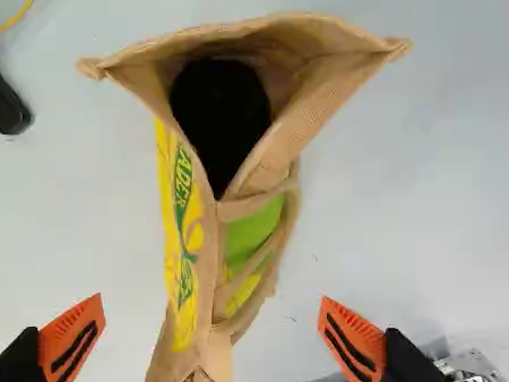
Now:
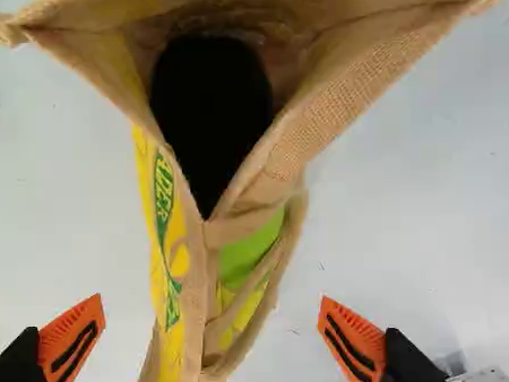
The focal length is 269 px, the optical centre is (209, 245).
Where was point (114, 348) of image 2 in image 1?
[128, 334]
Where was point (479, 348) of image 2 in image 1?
[460, 335]
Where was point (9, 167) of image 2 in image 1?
[41, 168]
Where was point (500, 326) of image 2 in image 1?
[480, 314]
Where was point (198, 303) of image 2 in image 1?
[210, 268]
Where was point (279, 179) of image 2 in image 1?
[273, 170]
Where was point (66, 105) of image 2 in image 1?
[94, 115]
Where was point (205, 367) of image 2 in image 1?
[214, 323]
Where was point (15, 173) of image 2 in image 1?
[46, 173]
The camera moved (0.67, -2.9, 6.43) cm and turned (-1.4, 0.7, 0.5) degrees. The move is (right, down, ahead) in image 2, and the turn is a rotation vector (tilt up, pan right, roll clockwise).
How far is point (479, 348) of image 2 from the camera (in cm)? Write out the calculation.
Match in image 1: (460, 335)
Lens distortion: too large to triangulate
Estimated depth ≈ 53.6 cm
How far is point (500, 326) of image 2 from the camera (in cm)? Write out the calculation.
Match in image 1: (480, 314)
Lens distortion: too large to triangulate
Estimated depth ≈ 51.1 cm
